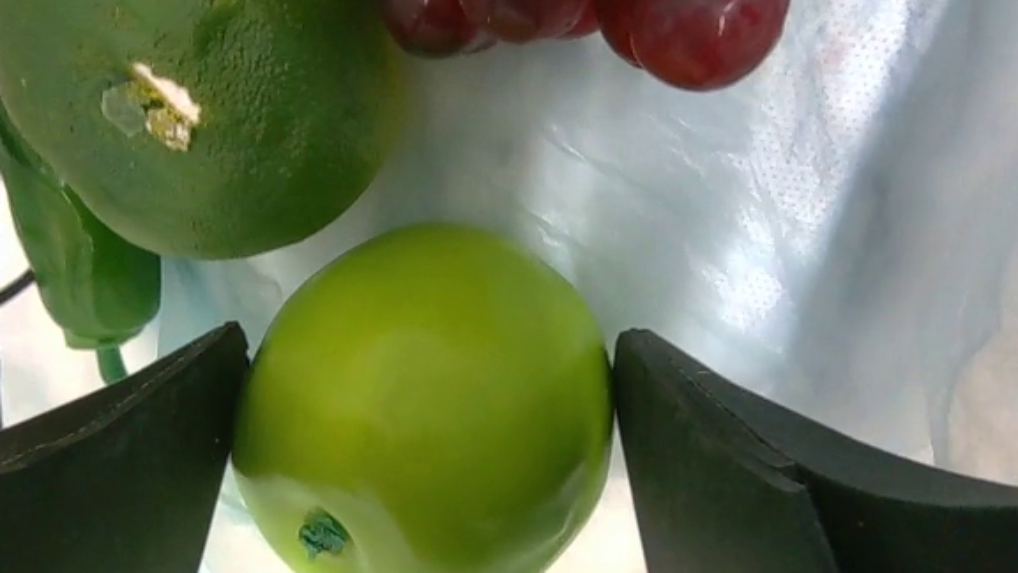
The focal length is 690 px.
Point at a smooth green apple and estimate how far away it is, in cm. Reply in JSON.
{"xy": [423, 420], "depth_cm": 11.3}
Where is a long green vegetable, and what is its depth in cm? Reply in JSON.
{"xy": [62, 232], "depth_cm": 16.5}
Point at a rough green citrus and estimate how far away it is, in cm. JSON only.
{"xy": [179, 48], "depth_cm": 10.9}
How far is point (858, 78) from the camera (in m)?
0.14
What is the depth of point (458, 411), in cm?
11.4
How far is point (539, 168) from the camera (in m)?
0.16
